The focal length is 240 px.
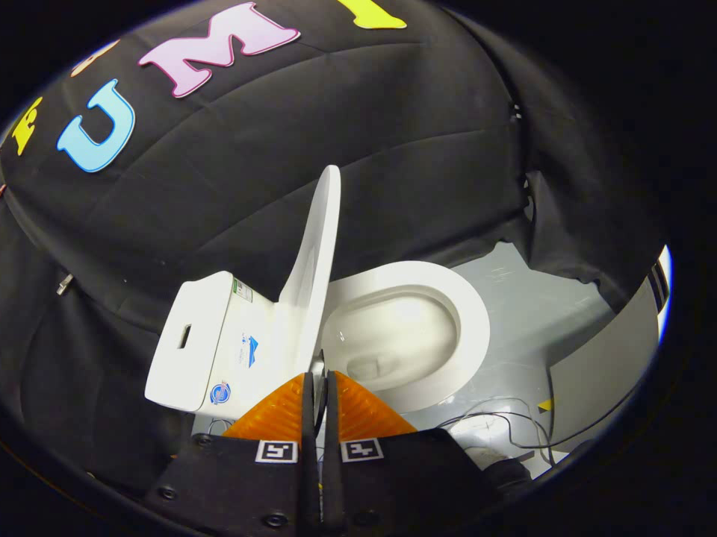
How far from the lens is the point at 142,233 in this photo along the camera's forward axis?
56.0 centimetres

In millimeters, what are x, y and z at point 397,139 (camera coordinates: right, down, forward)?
(124, -409, 586)

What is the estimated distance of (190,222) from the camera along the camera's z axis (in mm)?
603

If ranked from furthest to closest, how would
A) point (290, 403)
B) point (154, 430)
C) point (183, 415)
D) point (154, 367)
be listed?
point (183, 415), point (154, 430), point (154, 367), point (290, 403)

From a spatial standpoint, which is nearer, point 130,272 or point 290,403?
point 290,403

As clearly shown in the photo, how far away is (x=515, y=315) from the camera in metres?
0.770

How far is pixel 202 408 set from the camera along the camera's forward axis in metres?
0.276

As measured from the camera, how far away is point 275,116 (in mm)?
466

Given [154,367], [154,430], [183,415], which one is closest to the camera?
[154,367]

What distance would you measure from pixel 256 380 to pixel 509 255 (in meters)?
1.098

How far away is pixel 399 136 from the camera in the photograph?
1.900 ft

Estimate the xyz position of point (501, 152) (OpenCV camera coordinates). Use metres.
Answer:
(0.523, -0.462, 0.656)

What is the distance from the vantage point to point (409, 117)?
538 mm

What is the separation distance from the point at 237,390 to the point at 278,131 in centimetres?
67.5

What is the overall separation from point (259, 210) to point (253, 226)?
63 mm

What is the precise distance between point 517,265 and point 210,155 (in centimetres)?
119.3

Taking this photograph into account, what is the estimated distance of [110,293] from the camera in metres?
0.627

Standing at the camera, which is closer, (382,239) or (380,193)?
(380,193)

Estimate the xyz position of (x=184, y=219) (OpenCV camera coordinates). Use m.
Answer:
(-0.512, -0.179, 0.589)

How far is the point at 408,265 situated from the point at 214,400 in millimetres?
497

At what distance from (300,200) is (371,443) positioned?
686 mm

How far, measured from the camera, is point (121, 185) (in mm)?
422

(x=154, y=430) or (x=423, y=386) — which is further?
(x=154, y=430)
